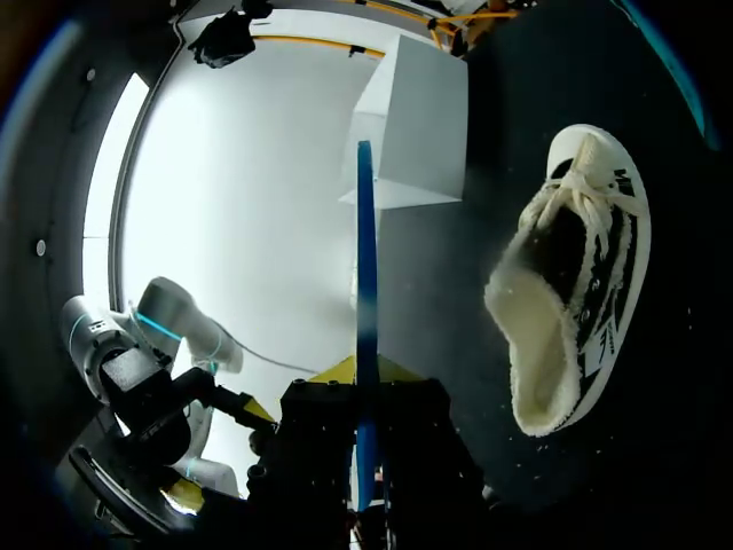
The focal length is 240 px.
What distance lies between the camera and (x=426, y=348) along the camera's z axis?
0.407m

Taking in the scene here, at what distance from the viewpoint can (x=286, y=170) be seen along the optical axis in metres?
1.455

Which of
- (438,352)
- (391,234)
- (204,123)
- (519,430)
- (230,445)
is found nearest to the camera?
(519,430)

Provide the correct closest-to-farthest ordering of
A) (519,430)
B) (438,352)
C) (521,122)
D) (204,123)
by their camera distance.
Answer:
(519,430) → (521,122) → (438,352) → (204,123)

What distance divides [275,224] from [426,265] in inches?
51.48

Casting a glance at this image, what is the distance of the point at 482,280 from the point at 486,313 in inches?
1.75

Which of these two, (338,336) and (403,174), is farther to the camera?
(338,336)

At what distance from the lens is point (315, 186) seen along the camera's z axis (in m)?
1.521

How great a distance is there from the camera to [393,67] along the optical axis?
1.163ft

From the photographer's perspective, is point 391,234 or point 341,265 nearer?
point 391,234

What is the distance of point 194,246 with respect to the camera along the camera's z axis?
137.1 centimetres

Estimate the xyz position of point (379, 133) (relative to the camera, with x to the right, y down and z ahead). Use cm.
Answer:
(3.5, -41.4, 64.2)

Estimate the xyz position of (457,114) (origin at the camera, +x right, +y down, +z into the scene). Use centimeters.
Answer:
(14.8, -26.0, 31.8)

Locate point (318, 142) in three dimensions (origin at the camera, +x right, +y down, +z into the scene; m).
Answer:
(-0.338, -0.887, 1.475)

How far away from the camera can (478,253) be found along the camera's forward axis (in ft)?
1.006

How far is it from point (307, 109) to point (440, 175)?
1.568 meters

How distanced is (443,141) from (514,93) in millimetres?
142

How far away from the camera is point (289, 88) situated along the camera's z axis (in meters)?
1.338

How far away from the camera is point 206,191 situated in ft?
4.389

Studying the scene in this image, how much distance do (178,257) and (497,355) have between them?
6.178 ft

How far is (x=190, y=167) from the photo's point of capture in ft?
4.161

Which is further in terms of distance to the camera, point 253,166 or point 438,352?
point 253,166

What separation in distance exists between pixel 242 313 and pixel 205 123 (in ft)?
4.746
